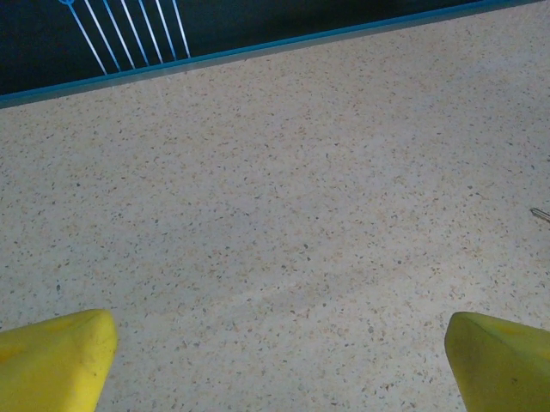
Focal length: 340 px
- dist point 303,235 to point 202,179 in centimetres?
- ~11.5 centimeters
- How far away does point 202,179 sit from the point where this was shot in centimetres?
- ~33.0 centimeters
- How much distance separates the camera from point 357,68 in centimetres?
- ~41.0 centimeters
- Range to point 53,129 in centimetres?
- ~37.1 centimeters
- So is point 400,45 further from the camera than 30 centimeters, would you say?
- Yes
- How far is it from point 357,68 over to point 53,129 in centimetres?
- ~36.1 centimeters
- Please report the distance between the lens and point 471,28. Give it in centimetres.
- ~44.5 centimeters
